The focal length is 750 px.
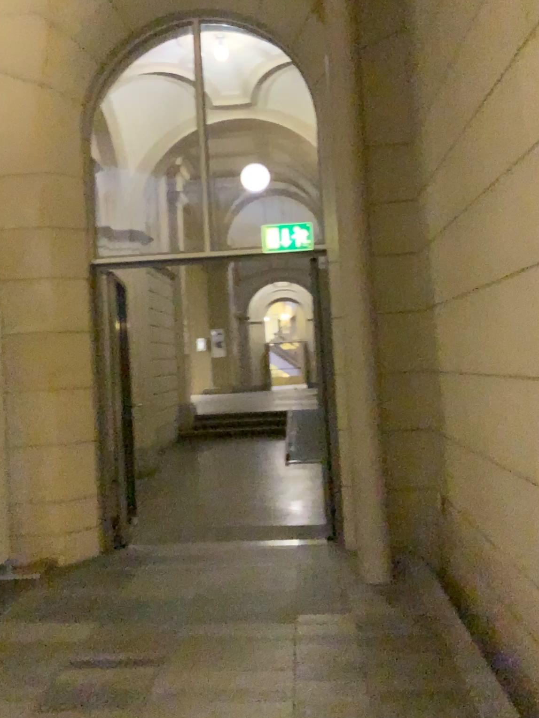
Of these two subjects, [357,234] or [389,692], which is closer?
[389,692]

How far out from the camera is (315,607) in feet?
13.8

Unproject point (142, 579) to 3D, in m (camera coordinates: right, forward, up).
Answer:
(-0.81, 4.83, -1.40)

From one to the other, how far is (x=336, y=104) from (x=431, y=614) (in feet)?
9.82

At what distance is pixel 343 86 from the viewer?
15.2ft

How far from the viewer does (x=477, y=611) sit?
3729 mm

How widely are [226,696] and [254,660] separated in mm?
365

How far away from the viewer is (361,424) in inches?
181

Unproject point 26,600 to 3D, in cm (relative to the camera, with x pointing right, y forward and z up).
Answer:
(-145, 452, -144)

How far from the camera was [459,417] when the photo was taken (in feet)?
12.7

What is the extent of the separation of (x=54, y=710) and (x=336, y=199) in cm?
311

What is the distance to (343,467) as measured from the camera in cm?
468

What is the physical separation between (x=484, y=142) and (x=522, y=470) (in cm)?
130

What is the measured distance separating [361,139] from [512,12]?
215cm

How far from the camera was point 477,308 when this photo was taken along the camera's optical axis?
3365 mm

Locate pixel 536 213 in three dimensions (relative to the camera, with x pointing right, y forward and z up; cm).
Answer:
(88, 249, 48)

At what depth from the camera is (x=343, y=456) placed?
4.66m

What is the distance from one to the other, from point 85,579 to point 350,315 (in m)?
2.40

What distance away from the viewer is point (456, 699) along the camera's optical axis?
9.92 ft

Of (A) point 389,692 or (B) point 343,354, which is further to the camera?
(B) point 343,354
